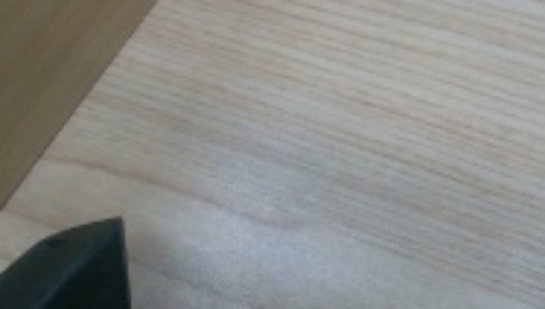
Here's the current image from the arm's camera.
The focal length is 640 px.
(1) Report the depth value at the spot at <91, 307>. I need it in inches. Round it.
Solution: approx. 3 in
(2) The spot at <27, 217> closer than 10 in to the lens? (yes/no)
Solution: yes
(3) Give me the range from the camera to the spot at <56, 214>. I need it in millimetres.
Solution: approx. 115 mm
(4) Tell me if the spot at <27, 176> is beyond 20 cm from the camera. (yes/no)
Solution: no
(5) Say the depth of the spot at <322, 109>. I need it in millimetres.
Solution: approx. 125 mm
